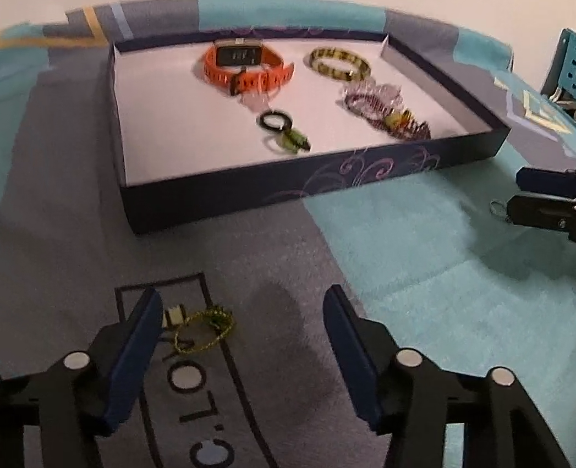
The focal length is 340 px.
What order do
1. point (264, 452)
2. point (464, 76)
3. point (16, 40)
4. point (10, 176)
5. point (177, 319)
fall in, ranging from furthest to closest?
point (464, 76) > point (16, 40) > point (10, 176) > point (177, 319) > point (264, 452)

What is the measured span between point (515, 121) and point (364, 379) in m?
0.393

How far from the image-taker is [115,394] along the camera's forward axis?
64 mm

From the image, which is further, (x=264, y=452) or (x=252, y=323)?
(x=252, y=323)

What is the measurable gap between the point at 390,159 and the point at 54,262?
0.614 ft

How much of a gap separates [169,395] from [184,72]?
0.241 meters

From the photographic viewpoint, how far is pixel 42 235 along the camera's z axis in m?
0.136

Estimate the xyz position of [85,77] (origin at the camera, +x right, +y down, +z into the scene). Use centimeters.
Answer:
(-16.9, -13.2, 22.6)

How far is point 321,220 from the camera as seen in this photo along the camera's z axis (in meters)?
0.177

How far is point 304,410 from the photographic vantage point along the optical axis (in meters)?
0.117

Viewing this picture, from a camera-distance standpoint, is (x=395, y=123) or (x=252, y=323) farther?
(x=395, y=123)

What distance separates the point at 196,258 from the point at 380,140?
0.158 metres

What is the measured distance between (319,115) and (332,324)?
0.571 feet

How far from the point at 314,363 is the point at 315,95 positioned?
0.205 m

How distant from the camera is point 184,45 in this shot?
25.0cm

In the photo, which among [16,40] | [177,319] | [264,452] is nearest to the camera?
[264,452]

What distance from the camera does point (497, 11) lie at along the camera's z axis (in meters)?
0.446

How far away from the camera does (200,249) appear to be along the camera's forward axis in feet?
0.501

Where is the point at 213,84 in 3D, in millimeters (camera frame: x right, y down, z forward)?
(-56, -115, 238)

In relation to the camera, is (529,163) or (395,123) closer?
(395,123)

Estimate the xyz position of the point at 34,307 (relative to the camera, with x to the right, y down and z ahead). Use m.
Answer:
(-0.108, 0.035, 0.115)

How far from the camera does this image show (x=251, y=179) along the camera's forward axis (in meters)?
0.153

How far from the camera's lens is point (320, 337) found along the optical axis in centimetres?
13.7
